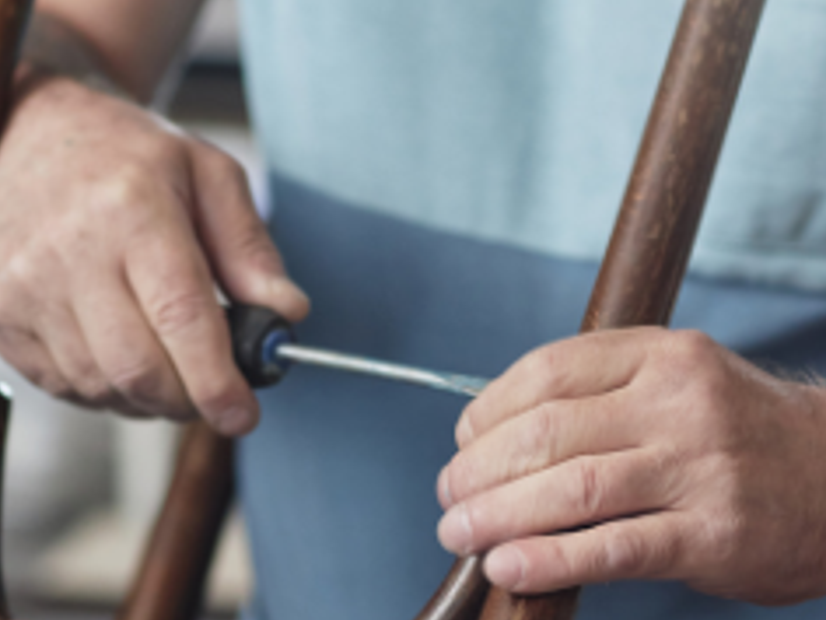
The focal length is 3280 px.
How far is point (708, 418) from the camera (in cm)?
119.6
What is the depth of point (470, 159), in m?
1.516
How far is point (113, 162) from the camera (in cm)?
135.2
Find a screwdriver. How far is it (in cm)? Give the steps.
Position in the image: (285, 352)
Edges: (232, 338), (481, 390)
Size in pixels = √((481 − 232)² + (390 − 338)²) = 254 px
True size ≈ 10.4 cm
Distance = focal length × true size ÷ size in pixels = 3280 × 10.4 ÷ 254 = 134.3 cm
